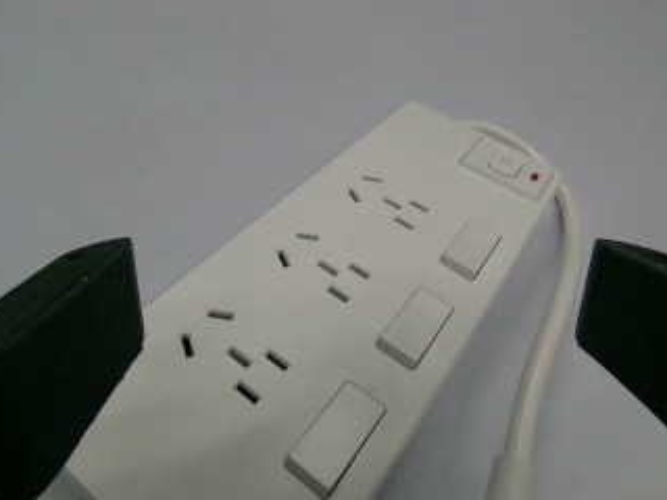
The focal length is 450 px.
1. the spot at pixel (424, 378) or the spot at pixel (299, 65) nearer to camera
The spot at pixel (424, 378)
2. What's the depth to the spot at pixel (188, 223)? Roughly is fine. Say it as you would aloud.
Two hundred millimetres
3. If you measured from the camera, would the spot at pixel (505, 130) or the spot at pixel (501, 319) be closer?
The spot at pixel (501, 319)
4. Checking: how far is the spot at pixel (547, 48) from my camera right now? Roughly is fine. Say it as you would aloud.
Three hundred fifty-two millimetres
